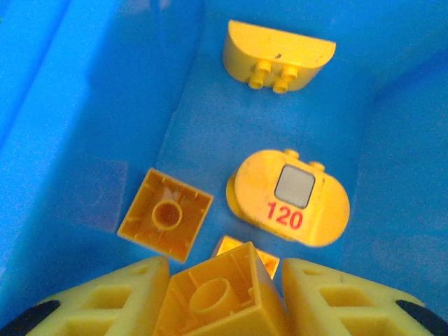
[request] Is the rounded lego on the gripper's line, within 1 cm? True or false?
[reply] False.
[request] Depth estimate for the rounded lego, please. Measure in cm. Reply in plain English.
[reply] Looks like 13.7 cm.
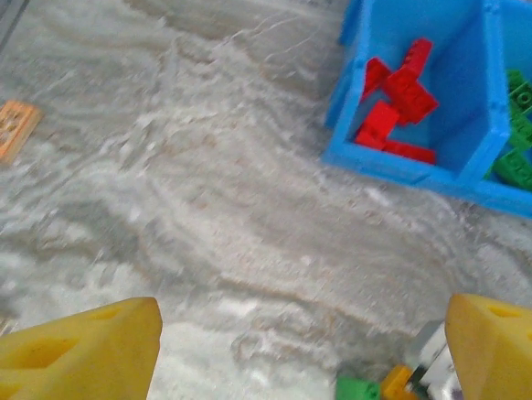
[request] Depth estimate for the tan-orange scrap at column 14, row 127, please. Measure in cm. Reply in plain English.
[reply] Looks like 34.8 cm.
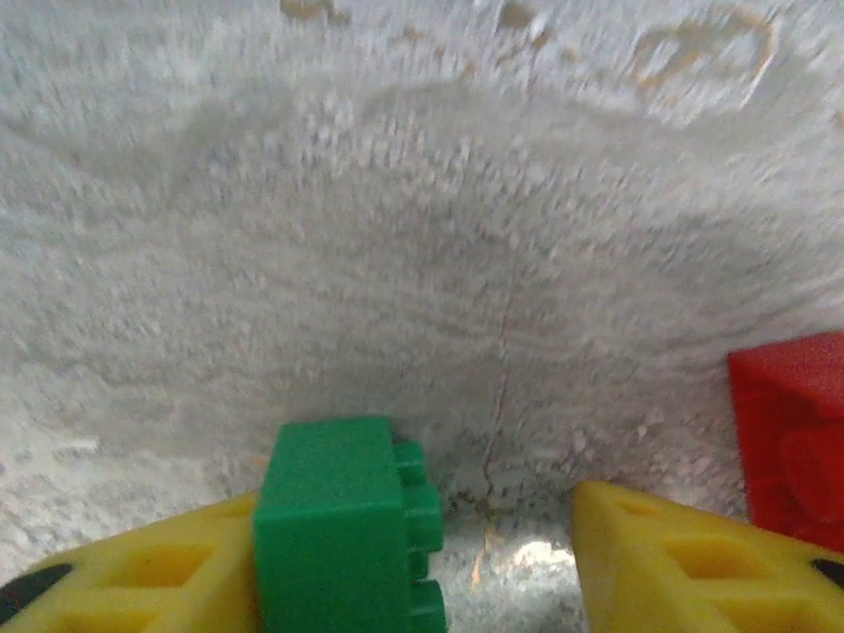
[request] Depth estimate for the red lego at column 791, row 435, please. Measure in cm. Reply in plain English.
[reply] Looks like 7.6 cm.
